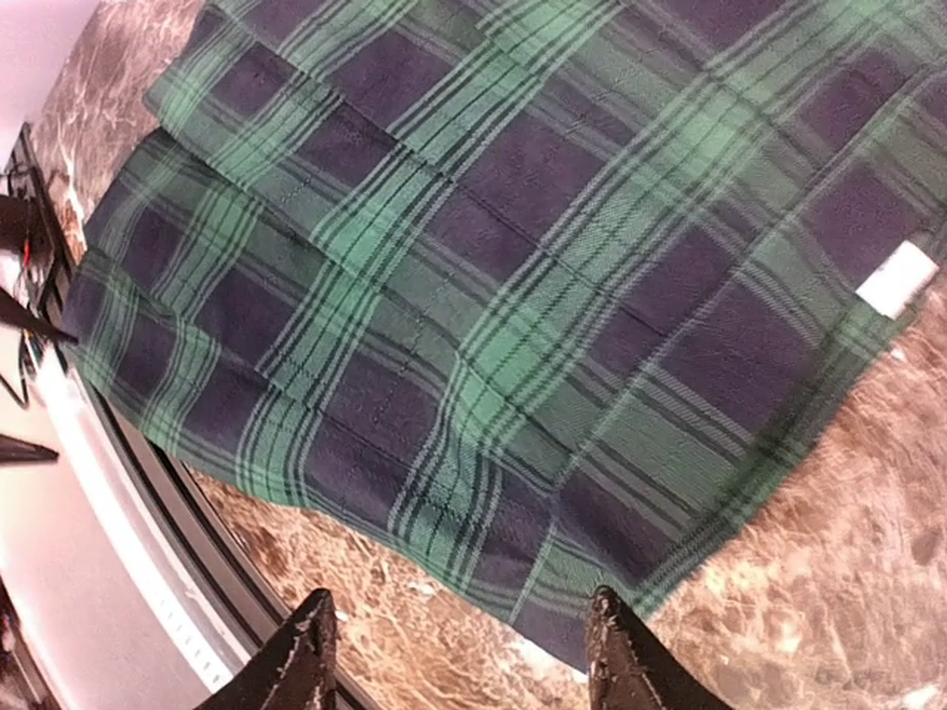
**Hit the label at (898,277) sideways toward the nearest side edge of the frame. Which way is that, left or right?**
right

**Setting something down next to the label at (898,277) but not between the tartan at (484,281) and the label at (898,277), which side of the label at (898,277) should it go, left or right?**
right

